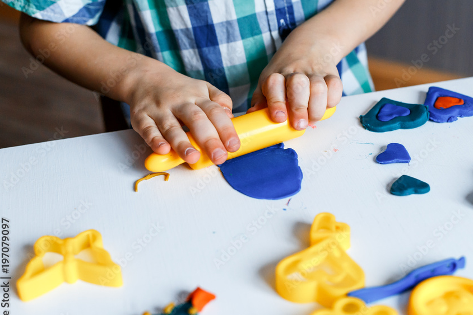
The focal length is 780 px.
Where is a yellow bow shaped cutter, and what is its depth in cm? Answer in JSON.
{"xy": [68, 265], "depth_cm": 48.9}
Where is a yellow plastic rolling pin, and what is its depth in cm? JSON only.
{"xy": [249, 136], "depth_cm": 58.7}
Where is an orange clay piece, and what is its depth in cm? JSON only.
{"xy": [151, 177], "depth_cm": 57.6}
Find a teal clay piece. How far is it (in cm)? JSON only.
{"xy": [397, 121], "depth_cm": 61.4}
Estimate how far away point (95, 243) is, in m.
0.51
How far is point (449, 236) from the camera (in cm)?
51.0
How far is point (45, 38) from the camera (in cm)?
72.6
